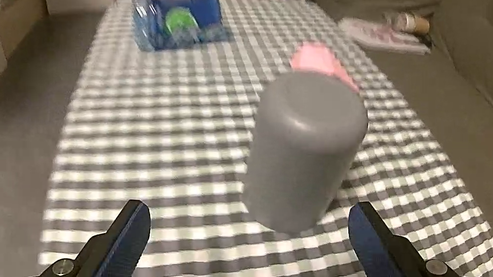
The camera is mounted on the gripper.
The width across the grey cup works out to 6 cm.
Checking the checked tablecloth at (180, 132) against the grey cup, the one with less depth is the grey cup.
